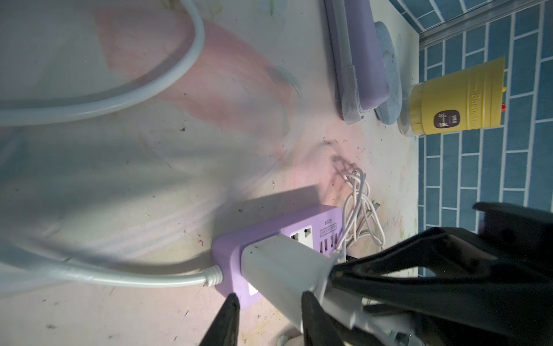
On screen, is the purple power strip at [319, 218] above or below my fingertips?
Above
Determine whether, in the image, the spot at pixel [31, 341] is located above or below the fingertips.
Below
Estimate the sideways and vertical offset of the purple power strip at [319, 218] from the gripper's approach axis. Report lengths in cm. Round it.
5 cm right, then 4 cm down
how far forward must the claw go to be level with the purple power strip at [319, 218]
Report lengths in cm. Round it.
Approximately 11 cm
